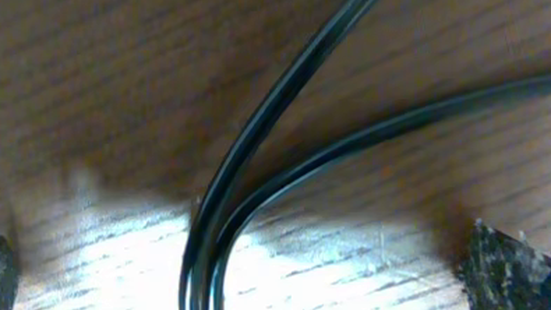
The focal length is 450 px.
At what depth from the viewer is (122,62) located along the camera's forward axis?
0.266 feet

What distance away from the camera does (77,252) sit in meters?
0.094

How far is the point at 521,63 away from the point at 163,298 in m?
0.086

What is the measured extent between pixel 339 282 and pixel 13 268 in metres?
0.069

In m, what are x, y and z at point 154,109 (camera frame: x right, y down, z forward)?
(-0.023, -0.009, 0.085)

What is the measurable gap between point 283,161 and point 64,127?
43mm

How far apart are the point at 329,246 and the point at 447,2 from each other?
0.172 feet

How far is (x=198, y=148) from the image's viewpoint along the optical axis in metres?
0.088

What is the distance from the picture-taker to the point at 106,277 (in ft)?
0.317

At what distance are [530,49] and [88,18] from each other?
0.081m

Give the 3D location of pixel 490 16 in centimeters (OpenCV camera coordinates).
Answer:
(3.8, -2.5, 8.4)

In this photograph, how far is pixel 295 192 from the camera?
0.092 metres

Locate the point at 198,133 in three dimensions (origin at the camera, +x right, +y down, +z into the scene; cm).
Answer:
(-1.5, -0.4, 8.7)

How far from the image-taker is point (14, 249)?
9.3cm

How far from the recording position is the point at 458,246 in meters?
0.099

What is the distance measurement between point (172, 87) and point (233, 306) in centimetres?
5.0

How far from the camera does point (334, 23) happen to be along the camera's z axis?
82mm

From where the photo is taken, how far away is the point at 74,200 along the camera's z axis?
90mm
